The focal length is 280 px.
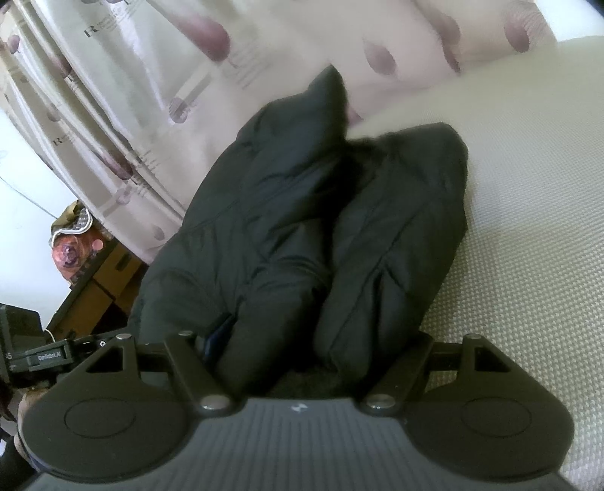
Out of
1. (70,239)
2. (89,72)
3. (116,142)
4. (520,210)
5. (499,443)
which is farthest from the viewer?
(70,239)

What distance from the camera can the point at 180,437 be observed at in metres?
0.05

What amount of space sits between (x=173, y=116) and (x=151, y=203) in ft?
1.08

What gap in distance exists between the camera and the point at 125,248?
3.572ft

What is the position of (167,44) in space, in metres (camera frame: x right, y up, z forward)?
(-0.334, 0.553, 0.531)

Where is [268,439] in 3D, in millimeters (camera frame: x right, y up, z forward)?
(-5, -37, 48)

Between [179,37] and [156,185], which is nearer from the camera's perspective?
[179,37]

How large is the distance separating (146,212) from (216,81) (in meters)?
0.71

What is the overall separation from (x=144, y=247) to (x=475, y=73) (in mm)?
1289

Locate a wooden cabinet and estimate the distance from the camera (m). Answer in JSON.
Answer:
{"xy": [97, 275], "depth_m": 0.997}

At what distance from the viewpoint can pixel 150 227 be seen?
1.15 meters

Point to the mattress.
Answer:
(529, 226)

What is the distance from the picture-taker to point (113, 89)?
1.975 ft

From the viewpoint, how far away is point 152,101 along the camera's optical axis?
660mm

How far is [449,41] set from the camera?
34.7 centimetres

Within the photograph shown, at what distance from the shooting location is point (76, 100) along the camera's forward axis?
2.227ft

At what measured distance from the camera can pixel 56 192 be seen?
1.16 m

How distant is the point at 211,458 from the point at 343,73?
616mm
